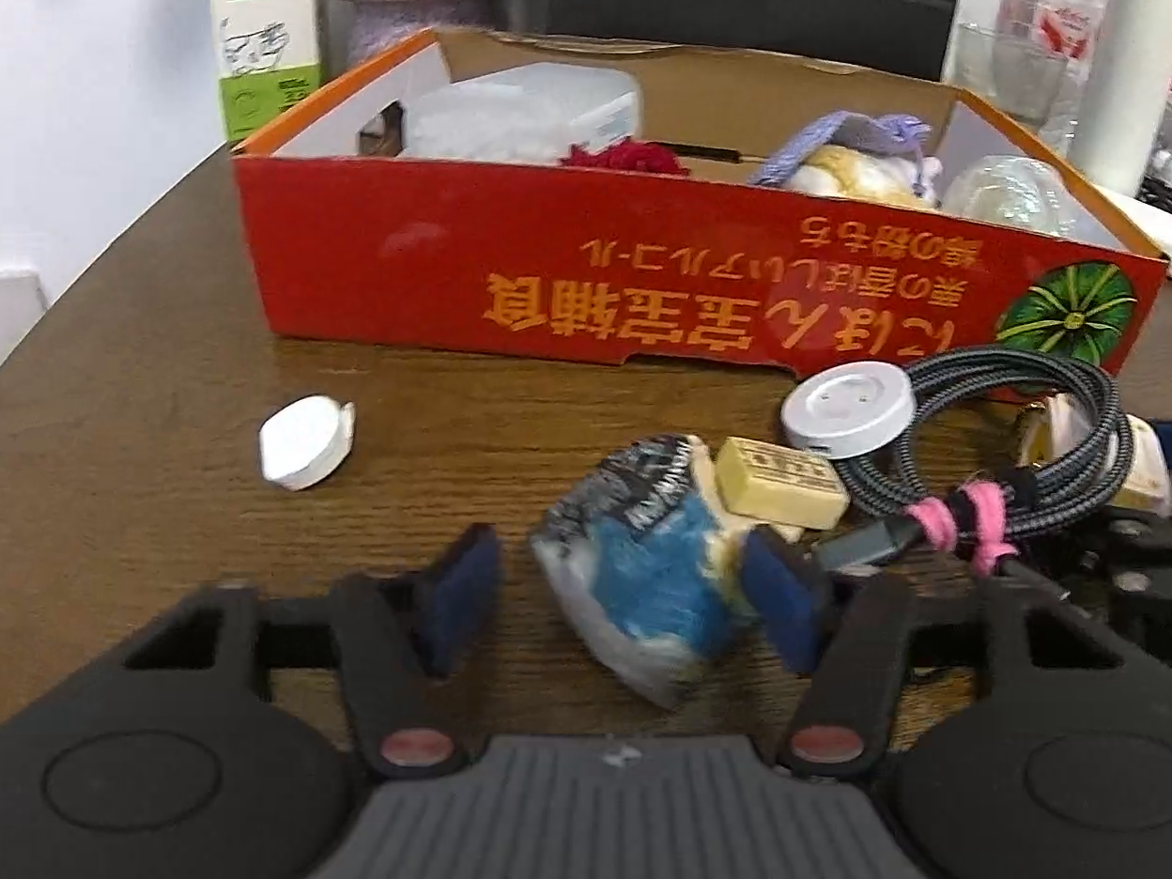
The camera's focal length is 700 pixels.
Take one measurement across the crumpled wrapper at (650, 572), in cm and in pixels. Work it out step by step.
Physical size ~ 4.2 cm
Edges: (579, 636), (723, 508)
Size in pixels = sqrt((723 - 579)**2 + (636 - 508)**2) = 193 px
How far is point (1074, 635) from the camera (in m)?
0.075
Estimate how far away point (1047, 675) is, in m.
0.064
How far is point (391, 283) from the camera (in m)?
0.218
